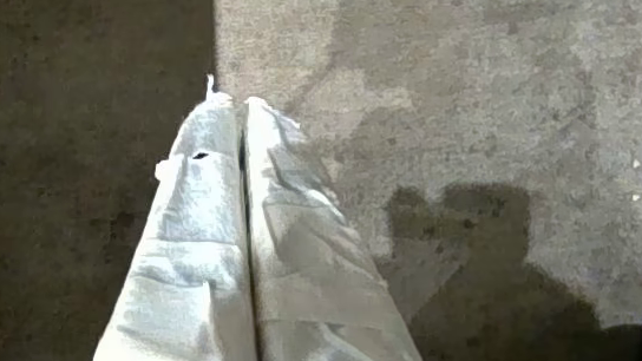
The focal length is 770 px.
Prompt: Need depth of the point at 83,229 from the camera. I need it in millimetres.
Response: around 519 mm

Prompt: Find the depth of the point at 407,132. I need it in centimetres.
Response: around 54.2 cm

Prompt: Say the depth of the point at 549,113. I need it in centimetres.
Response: around 55.3 cm

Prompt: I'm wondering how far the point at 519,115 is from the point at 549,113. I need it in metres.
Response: around 0.019 m

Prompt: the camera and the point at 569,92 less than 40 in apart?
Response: yep

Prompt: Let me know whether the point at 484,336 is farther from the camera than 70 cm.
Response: nope

